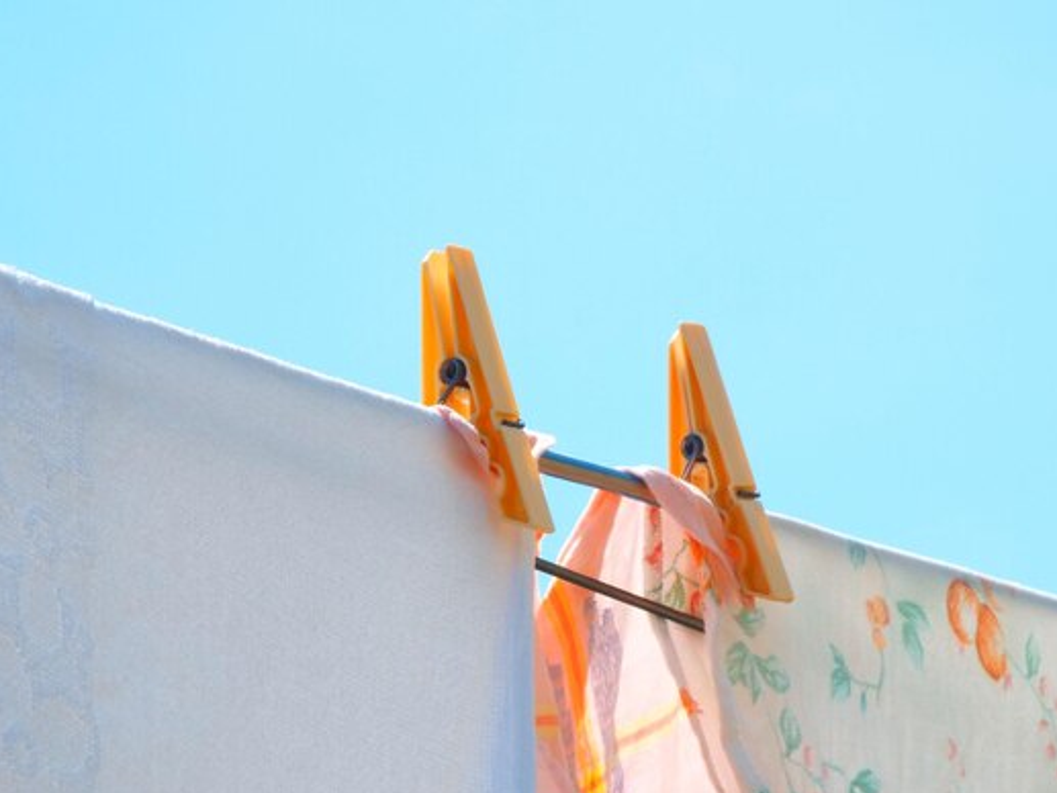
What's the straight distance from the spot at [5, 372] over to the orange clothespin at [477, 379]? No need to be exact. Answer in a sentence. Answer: The 3D distance between the spot at [5, 372] and the orange clothespin at [477, 379] comes to 13 centimeters.
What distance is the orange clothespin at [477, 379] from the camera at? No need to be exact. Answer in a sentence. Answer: In this image, the depth of the orange clothespin at [477, 379] is roughly 86 centimeters.
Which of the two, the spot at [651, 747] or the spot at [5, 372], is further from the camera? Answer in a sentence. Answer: For the spot at [651, 747] versus the spot at [5, 372], the deeper object is the spot at [651, 747].
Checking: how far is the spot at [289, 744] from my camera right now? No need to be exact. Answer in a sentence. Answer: Looking through the camera, the spot at [289, 744] is about 80 centimeters away.
